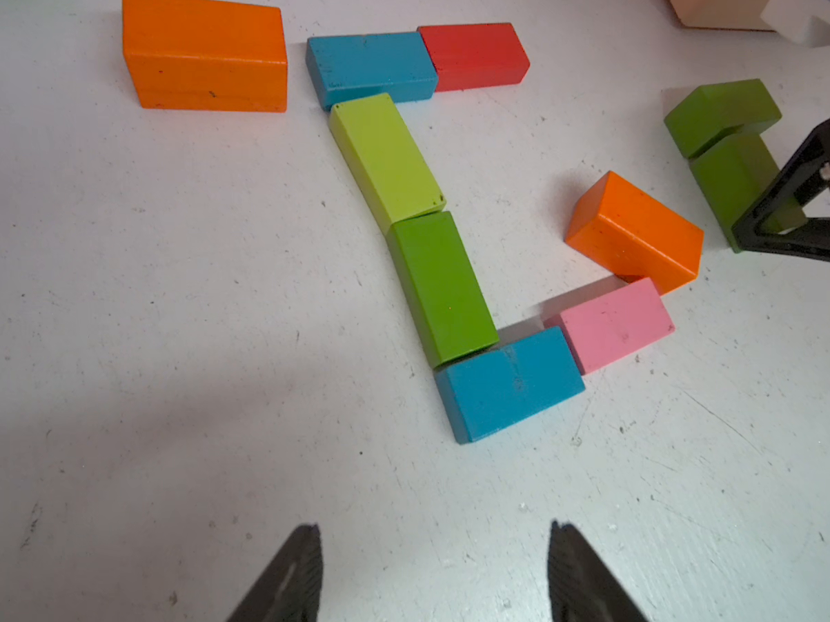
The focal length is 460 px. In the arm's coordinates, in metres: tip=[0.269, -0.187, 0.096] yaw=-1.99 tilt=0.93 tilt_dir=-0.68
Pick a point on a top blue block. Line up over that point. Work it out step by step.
Top blue block: at (357, 65)
Spot straight below the gripper: (357, 533)
Offset right in the image ≈ -0.016 m
Offset up in the image ≈ 0.190 m
Image right, in the arm's axes = (cos(yaw), sin(yaw)) = (cos(-1.99), sin(-1.99)) = (-0.407, -0.913)
Image up, in the arm's axes = (-sin(yaw), cos(yaw)) = (0.913, -0.407)
Move = offset right * image right + offset up * image up = -0.016 * (-0.407, -0.913) + 0.190 * (0.913, -0.407) = (0.180, -0.063) m
New position = tip + move = (0.269, -0.187) + (0.180, -0.063) = (0.449, -0.250) m
Length of the move = sqrt(0.180^2 + (-0.063)^2) = 0.191 m
Lined up to begin with (within 0.02 m)? 0.191 >= 0.02, so no
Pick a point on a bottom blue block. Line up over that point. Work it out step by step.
Bottom blue block: at (500, 387)
Spot straight below the gripper: (357, 533)
Offset right in the image ≈ 0.052 m
Offset up in the image ≈ 0.050 m
Image right, in the arm's axes = (cos(yaw), sin(yaw)) = (cos(-1.99), sin(-1.99)) = (-0.407, -0.913)
Image up, in the arm's axes = (-sin(yaw), cos(yaw)) = (0.913, -0.407)
Move = offset right * image right + offset up * image up = 0.052 * (-0.407, -0.913) + 0.050 * (0.913, -0.407) = (0.024, -0.068) m
New position = tip + move = (0.269, -0.187) + (0.024, -0.068) = (0.293, -0.255) m
Length of the move = sqrt(0.024^2 + (-0.068)^2) = 0.072 m
Lined up to begin with (within 0.02 m)? 0.072 >= 0.02, so no
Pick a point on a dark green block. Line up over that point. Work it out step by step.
Dark green block: at (454, 323)
Spot straight below the gripper: (357, 533)
Offset right in the image ≈ 0.033 m
Offset up in the image ≈ 0.074 m
Image right, in the arm's axes = (cos(yaw), sin(yaw)) = (cos(-1.99), sin(-1.99)) = (-0.407, -0.913)
Image up, in the arm's axes = (-sin(yaw), cos(yaw)) = (0.913, -0.407)
Move = offset right * image right + offset up * image up = 0.033 * (-0.407, -0.913) + 0.074 * (0.913, -0.407) = (0.054, -0.060) m
New position = tip + move = (0.269, -0.187) + (0.054, -0.060) = (0.323, -0.247) m
Length of the move = sqrt(0.054^2 + (-0.060)^2) = 0.081 m
Lined up to begin with (within 0.02 m)? 0.081 >= 0.02, so no
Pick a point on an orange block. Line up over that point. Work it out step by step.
Orange block: at (205, 50)
Spot straight below the gripper: (357, 533)
Offset right in the image ≈ -0.077 m
Offset up in the image ≈ 0.162 m
Image right, in the arm's axes = (cos(yaw), sin(yaw)) = (cos(-1.99), sin(-1.99)) = (-0.407, -0.913)
Image up, in the arm's axes = (-sin(yaw), cos(yaw)) = (0.913, -0.407)
Move = offset right * image right + offset up * image up = -0.077 * (-0.407, -0.913) + 0.162 * (0.913, -0.407) = (0.179, 0.004) m
New position = tip + move = (0.269, -0.187) + (0.179, 0.004) = (0.448, -0.183) m
Length of the move = sqrt(0.179^2 + 0.004^2) = 0.179 m
Lined up to begin with (within 0.02 m)? 0.179 >= 0.02, so no
